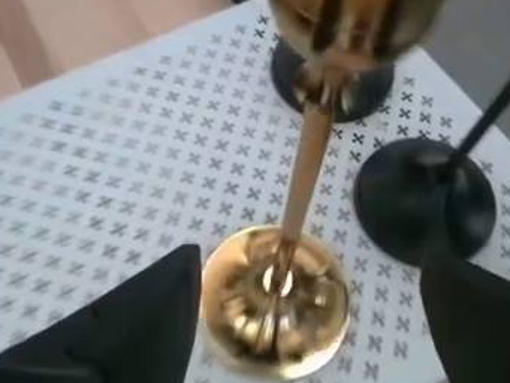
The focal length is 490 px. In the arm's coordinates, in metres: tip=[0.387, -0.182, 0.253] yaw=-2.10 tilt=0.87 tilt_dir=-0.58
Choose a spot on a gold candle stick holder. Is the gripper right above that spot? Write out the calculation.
Gold candle stick holder: at (274, 304)
Spot straight below the gripper: (280, 352)
Error right in the image: about -0.003 m
Error up in the image: about 0.017 m
Image right, in the arm's axes = (cos(yaw), sin(yaw)) = (cos(-2.10), sin(-2.10)) = (-0.505, -0.863)
Image up, in the arm's axes = (-sin(yaw), cos(yaw)) = (0.863, -0.505)
Move = error right * image right + error up * image up = -0.003 * (-0.505, -0.863) + 0.017 * (0.863, -0.505) = (0.016, -0.006) m
Goal = tip + move = (0.387, -0.182) + (0.016, -0.006) = (0.403, -0.188) m
Length of the move = sqrt(0.016^2 + (-0.006)^2) = 0.017 m
Lined up (within 0.02 m)? 0.017 < 0.02, so yes
